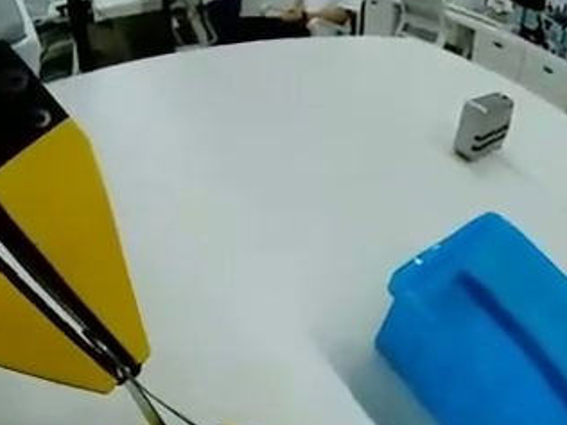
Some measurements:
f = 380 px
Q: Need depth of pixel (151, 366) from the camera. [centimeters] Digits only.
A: 17.9
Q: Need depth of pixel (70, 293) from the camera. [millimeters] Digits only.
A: 57
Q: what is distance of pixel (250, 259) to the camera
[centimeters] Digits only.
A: 25.2
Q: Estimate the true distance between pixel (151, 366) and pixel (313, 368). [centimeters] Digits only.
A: 8.7
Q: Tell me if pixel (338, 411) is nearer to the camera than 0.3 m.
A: yes
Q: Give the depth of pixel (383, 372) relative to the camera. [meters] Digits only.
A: 0.195
